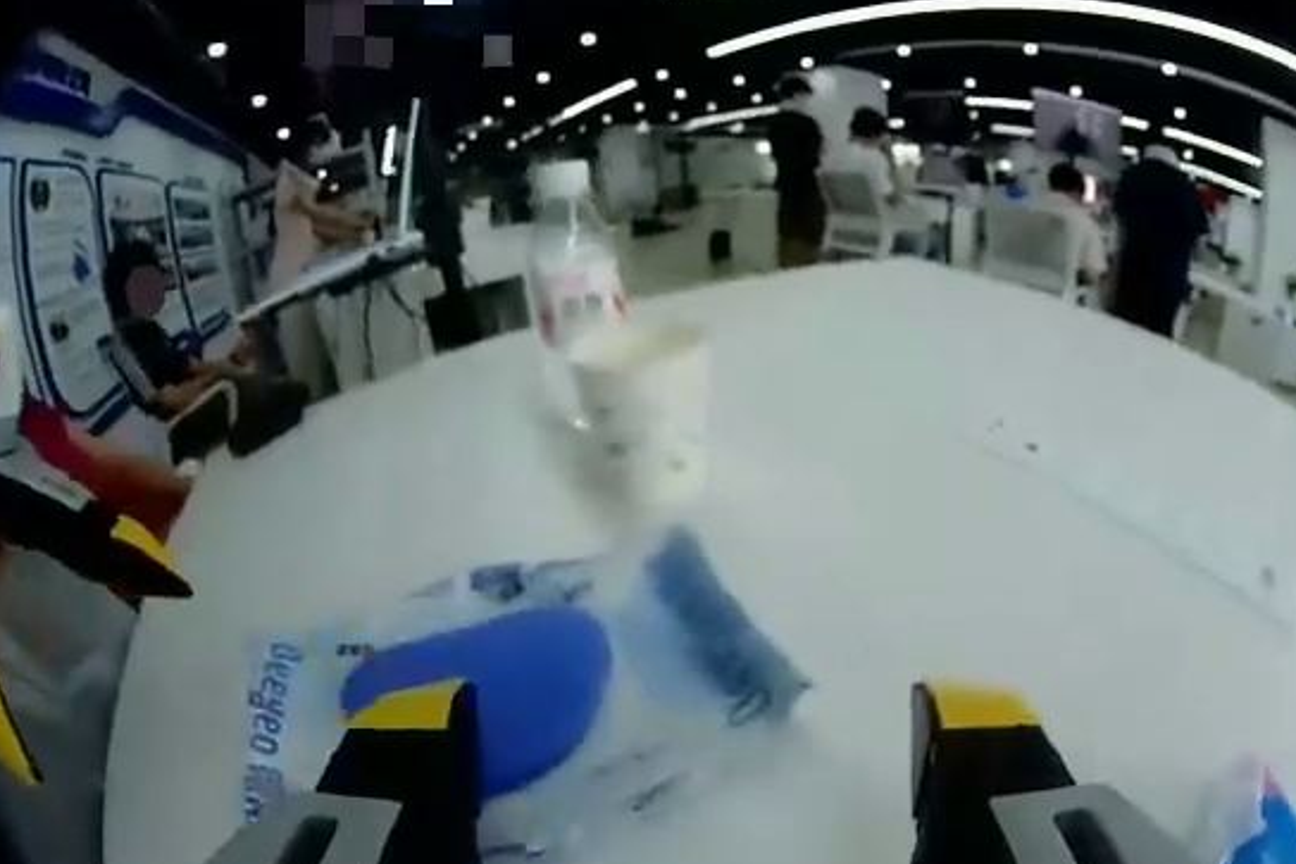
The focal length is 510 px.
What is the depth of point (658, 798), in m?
0.130
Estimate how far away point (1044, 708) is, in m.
0.134
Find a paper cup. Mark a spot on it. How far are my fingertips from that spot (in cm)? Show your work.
Where the fingertips would meet: pixel (733, 676), depth ~ 12.8 cm
Paper cup: pixel (639, 374), depth ~ 21.8 cm
Forward = object depth - fingertip depth = 21.8 - 12.8 = 9.0 cm
Right of the fingertips ~ -3.4 cm
Down from the fingertips ~ -9.7 cm
Straight-line distance = sqrt(forward**2 + right**2 + down**2) = sqrt(9.0**2 + (-3.4)**2 + (-9.7)**2) = 13.7 cm
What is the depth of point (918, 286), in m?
0.659
